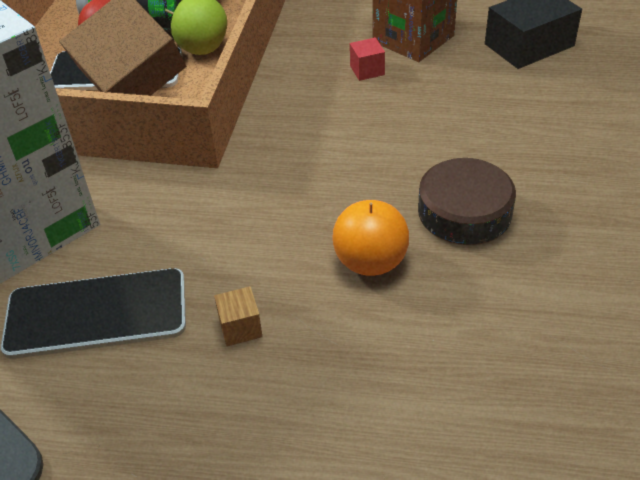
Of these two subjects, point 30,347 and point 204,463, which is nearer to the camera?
point 204,463

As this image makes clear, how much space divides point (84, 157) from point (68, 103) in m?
0.07

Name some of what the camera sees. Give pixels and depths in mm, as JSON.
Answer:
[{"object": "box", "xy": [124, 50], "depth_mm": 798}, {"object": "can", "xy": [466, 201], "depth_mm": 722}]

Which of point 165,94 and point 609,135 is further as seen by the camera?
point 165,94

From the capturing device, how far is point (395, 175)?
0.80 metres

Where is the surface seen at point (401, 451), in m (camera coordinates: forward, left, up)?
(0.598, -0.059, -0.152)

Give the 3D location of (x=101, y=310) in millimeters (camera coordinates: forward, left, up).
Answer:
(689, 181, -58)

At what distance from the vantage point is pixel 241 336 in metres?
0.67

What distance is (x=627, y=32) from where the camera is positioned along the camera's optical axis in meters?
0.95

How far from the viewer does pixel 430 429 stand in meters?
0.61

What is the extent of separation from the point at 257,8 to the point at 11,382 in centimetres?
47.5

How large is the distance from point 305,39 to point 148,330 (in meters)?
0.45

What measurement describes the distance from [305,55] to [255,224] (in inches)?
10.73

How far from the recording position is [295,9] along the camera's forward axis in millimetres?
1016

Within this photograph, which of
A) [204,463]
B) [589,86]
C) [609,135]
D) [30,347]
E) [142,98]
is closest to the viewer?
[204,463]

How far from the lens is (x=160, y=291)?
701 mm

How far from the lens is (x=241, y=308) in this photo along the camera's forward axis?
65.6 centimetres

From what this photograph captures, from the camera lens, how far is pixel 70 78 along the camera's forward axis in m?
0.92
